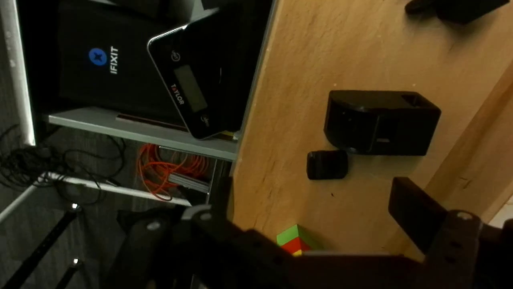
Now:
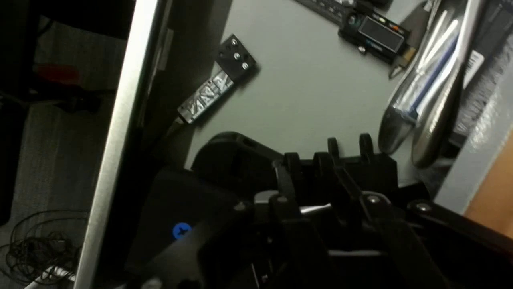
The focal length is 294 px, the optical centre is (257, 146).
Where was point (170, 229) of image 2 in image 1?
[87, 53]
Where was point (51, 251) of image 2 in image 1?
[39, 159]
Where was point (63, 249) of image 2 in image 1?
[49, 155]
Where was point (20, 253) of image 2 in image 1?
[12, 165]
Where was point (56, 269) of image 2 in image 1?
[49, 174]
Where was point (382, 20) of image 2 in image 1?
out of view
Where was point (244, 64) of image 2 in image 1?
out of view
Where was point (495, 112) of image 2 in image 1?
out of view
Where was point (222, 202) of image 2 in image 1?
[124, 25]
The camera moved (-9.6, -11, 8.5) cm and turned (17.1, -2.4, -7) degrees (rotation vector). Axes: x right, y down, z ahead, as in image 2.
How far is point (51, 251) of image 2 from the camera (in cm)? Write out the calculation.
Match in image 1: (39, 159)
Lens distortion: small
Without the rotation = (39, 159) rotated by (-17.1, 2.4, 7) degrees = (43, 222)
Disparity in y = 222 - 251 = -29 px
Pixels from centre = 222 - 146 = 76 px
Depth = (focal length * move down - pixels from centre * move ahead) / disparity = (294 * (-11) - 76 * 8.5) / (-29) = (-3234 - 646) / (-29) = -3880 / (-29) = 133.8 cm
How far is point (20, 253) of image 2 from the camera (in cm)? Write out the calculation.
Match in image 1: (12, 165)
Lens distortion: small
Without the rotation = (12, 165) rotated by (-17.1, 2.4, 7) degrees = (15, 224)
Disparity in y = 224 - 253 = -29 px
Pixels from centre = 224 - 146 = 78 px
Depth = (focal length * move down - pixels from centre * move ahead) / disparity = (294 * (-11) - 78 * 8.5) / (-29) = (-3234 - 663) / (-29) = -3897 / (-29) = 134.4 cm
